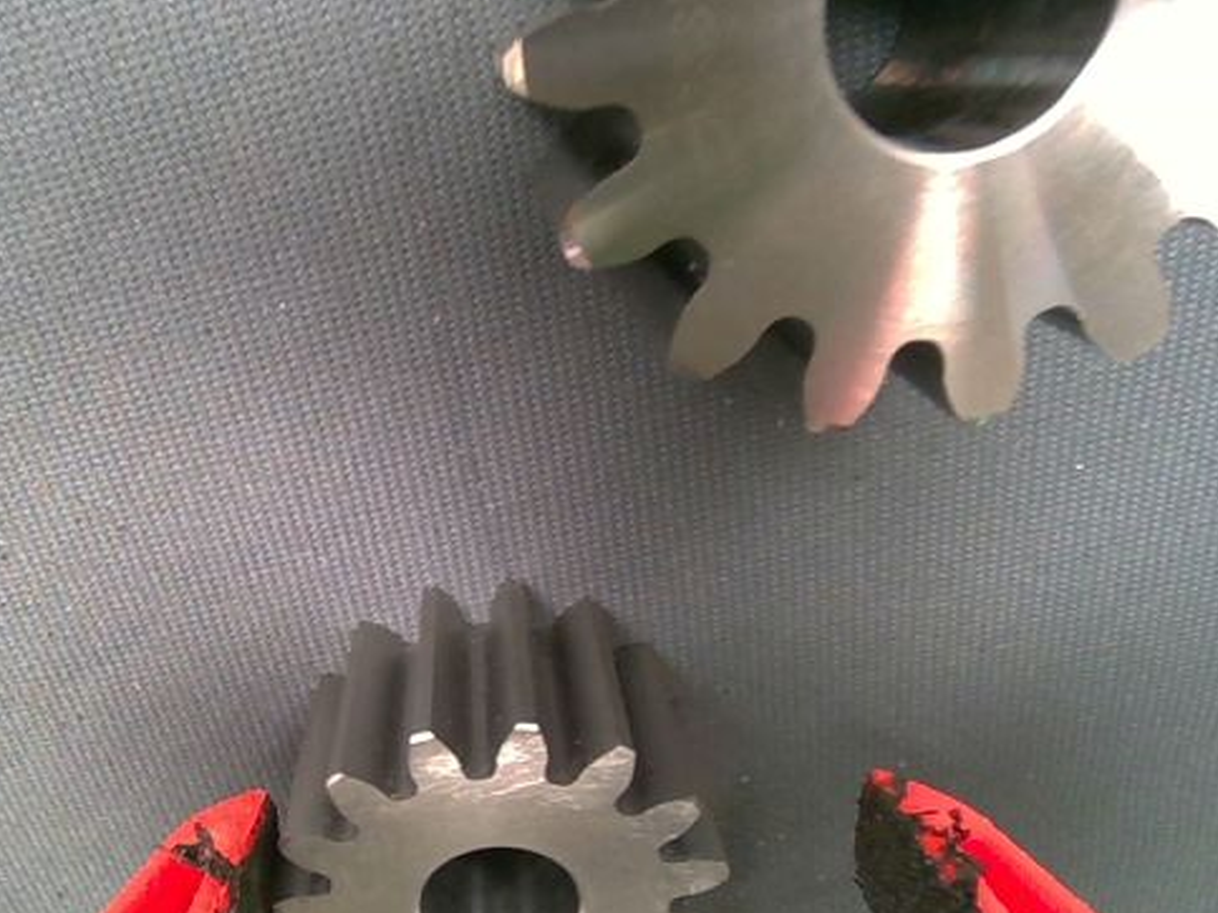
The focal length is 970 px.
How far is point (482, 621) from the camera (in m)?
0.105
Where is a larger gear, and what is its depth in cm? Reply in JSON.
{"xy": [876, 185], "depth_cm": 5.8}
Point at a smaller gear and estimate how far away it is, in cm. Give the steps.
Location: (508, 868)
Opposite edges: (298, 774), (724, 867)
Size in the image = sqrt((724 - 298)**2 + (867 - 774)**2) = 436 px
Actual size ~ 3.9 cm
Depth = focal length * actual size / size in the image = 970 * 3.9 / 436 = 8.7 cm
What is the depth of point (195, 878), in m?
0.078
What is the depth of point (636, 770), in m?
0.084
